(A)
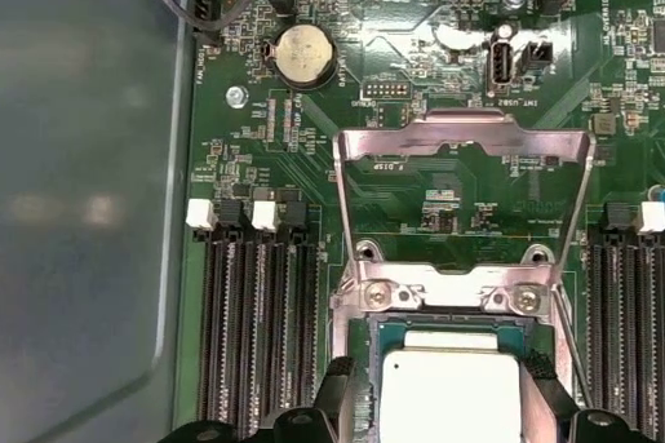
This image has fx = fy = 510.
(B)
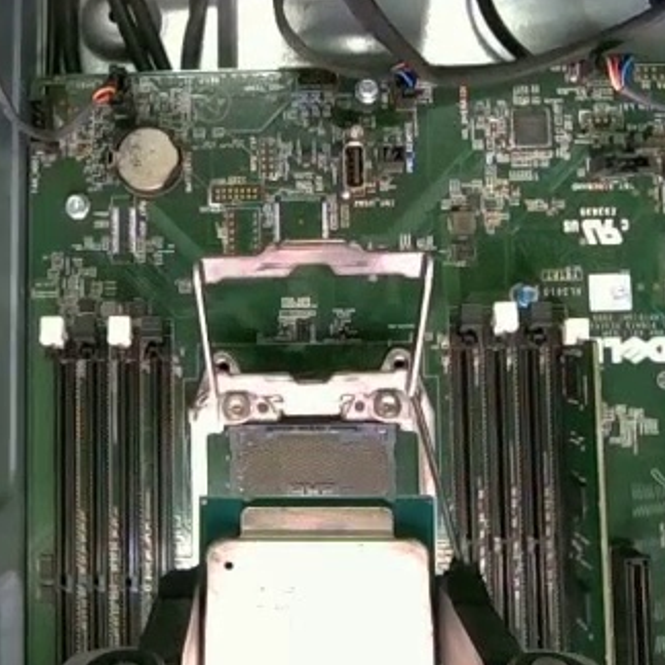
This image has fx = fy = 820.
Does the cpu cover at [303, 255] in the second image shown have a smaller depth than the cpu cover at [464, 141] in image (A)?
no

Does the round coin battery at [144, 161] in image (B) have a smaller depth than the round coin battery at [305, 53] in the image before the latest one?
no

